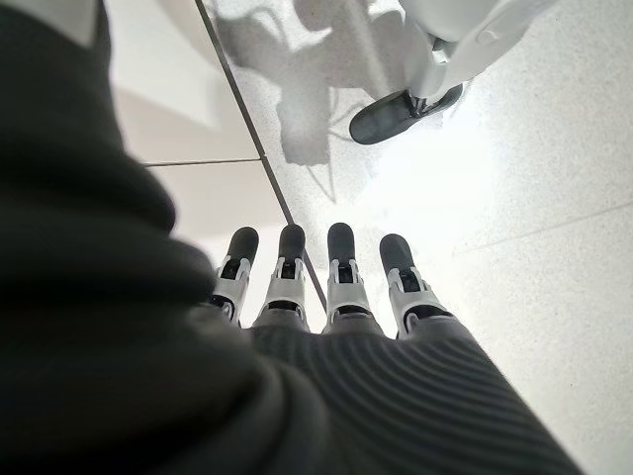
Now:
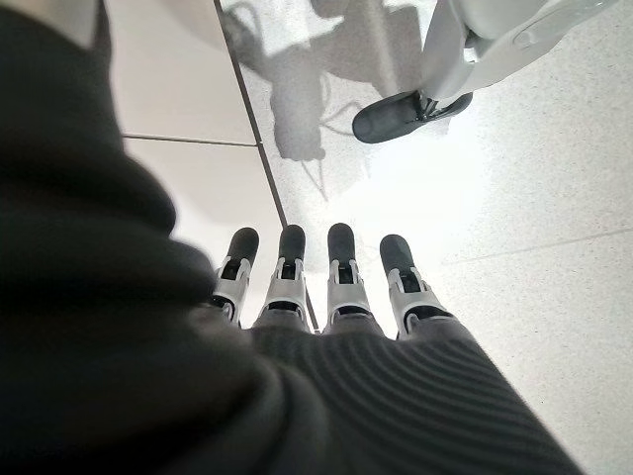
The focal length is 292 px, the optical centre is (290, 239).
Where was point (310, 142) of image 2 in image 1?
[311, 150]
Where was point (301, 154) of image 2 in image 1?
[304, 162]
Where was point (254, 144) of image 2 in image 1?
[258, 158]
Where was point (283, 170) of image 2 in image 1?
[288, 179]
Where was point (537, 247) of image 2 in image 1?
[547, 228]
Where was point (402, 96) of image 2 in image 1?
[393, 96]
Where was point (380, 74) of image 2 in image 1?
[370, 78]
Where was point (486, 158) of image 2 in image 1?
[484, 146]
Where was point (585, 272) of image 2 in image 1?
[599, 248]
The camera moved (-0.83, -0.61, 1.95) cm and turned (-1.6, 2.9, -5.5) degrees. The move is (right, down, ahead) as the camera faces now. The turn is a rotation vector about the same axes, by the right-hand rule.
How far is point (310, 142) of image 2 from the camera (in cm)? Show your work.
Match in image 1: (311, 150)
Lens distortion: small
With the camera's turn undone = (311, 150) rotated by (1.6, -2.9, 5.5) degrees = (305, 143)
Parallax in x = 305 - 310 = -5 px, too small to triangulate
Depth: about 50.8 cm
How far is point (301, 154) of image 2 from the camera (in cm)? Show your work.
Match in image 1: (304, 162)
Lens distortion: small
With the camera's turn undone = (304, 162) rotated by (1.6, -2.9, 5.5) degrees = (297, 154)
Parallax in x = 297 - 301 = -4 px, too small to triangulate
Depth: about 51.6 cm
